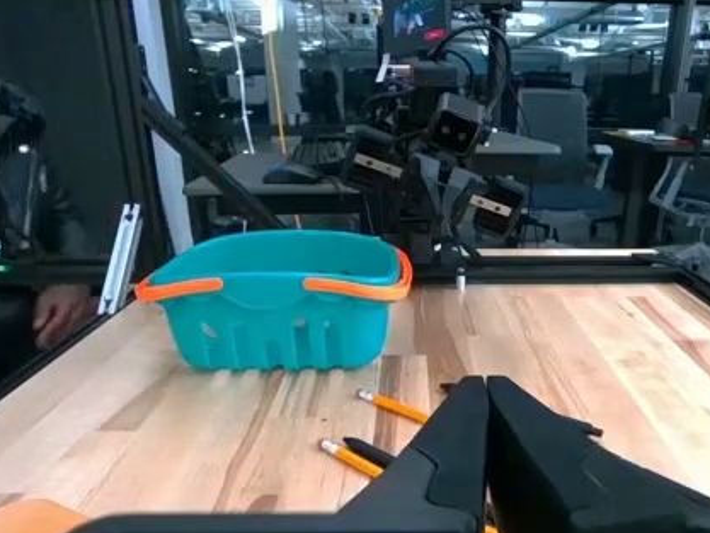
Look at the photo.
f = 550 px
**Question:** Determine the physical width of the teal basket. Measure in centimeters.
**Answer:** About 21.2 cm.

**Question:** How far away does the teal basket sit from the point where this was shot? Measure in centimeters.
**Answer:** About 46.0 cm.

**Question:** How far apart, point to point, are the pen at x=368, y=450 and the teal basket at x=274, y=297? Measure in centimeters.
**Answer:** About 15.3 cm.

